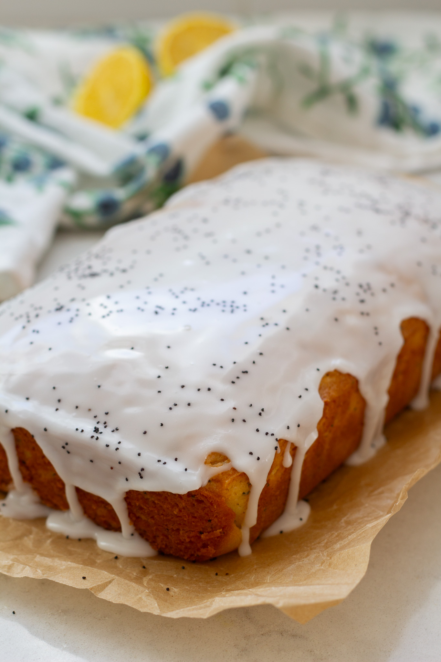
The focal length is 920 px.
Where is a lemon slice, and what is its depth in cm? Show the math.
Position in the image: (114, 87)
Edges: (88, 116), (143, 56)
Span in the image = sqrt((143 - 88)^2 + (116 - 56)^2) = 81 px
Physical span: about 5.6 cm
Depth = focal length * physical span / span in the image = 920 * 5.6 / 81 = 63.6 cm
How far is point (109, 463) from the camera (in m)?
0.345
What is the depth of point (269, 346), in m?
0.363
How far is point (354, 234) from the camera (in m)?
0.417
